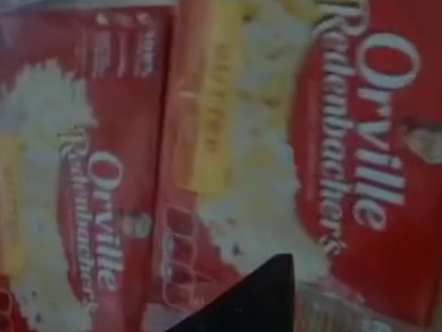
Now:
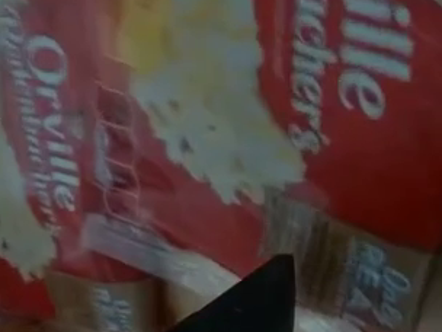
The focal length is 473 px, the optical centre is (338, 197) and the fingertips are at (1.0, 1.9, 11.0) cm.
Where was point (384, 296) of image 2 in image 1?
out of view
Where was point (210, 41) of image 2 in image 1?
[256, 176]
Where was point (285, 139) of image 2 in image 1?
[315, 245]
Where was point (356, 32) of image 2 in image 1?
[365, 173]
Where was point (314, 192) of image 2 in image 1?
[336, 284]
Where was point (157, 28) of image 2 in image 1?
[222, 168]
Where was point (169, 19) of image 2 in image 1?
[230, 161]
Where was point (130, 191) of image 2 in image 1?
[185, 285]
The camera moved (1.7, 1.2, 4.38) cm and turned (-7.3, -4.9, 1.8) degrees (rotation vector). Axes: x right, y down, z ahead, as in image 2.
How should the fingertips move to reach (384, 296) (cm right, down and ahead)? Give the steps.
In image 1: out of view, so can't triangulate
Depth by eye ≈ 12.7 cm
Right of the camera = (x − centre x) × depth / focal length = (384 − 338) × 12.7 / 473 = 1.2 cm
Down from the camera = (y − centre y) × depth / focal length = (296 − 197) × 12.7 / 473 = 2.7 cm
Offset = (right, down, depth) − fingertips = (1.2, 2.7, 12.7) − (1.0, 1.9, 11.0) = (0.2, 0.8, 1.7) cm
Is that point where the fingertips would close? maybe
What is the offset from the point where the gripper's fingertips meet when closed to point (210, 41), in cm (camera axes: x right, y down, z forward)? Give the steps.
In image 1: (256, 176)
Lens distortion: small
Corrected for the turn = (256, 176) rotated by (7.3, 4.9, -1.8) degrees = (295, 117)
Shift in x = 295 − 210 = 85 px
Pixels from centre = 295 − 338 = -43 px
Depth = (focal length × move right − pixels from centre × move ahead) / shift = (473 × 1.7 − (-43) × 4.38) / 85 = (804.1 − (-188.34)) / 85 = 992.44 / 85 = 11.7 cm
Right of the camera = (x − centre x) × depth / focal length = (210 − 338) × 11.7 / 473 = -3.2 cm
Down from the camera = (y − centre y) × depth / focal length = (41 − 197) × 11.7 / 473 = -3.9 cm
Offset = (right, down, depth) − fingertips = (-3.2, -3.9, 11.7) − (1.0, 1.9, 11.0) = (-4.2, -5.8, 0.7) cm
Is that point where the fingertips would close? no
